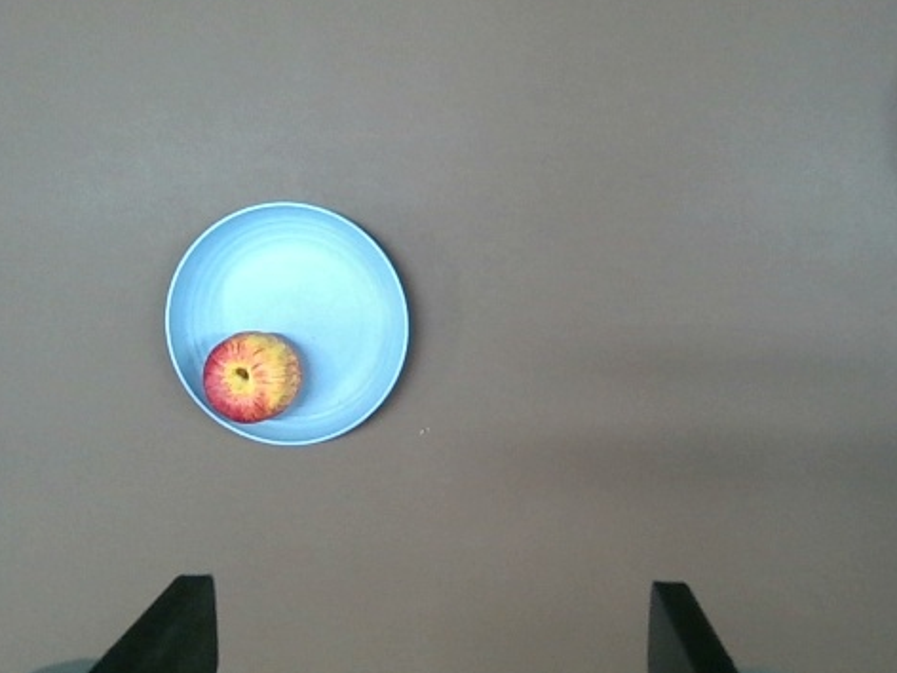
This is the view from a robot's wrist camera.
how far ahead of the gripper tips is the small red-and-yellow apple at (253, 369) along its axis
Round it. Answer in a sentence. Counting only the direction the gripper points, the small red-and-yellow apple at (253, 369) is ahead of the jaw tips by 41 centimetres.
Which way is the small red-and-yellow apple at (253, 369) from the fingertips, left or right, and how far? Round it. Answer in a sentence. Relative to the jaws, the side-to-side position of the small red-and-yellow apple at (253, 369) is 17 centimetres left.
